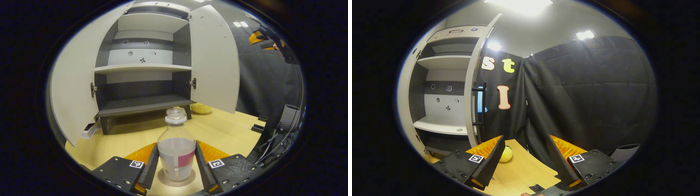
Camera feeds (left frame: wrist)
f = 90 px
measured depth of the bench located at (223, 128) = 401 mm
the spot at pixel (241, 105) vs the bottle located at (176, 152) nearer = the bottle located at (176, 152)
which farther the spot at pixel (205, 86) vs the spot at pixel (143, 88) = the spot at pixel (143, 88)
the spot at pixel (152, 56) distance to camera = 578 mm
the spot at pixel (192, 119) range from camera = 531 mm
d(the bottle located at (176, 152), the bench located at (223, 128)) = 415 mm
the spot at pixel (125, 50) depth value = 472 mm
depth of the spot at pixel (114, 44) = 406 mm
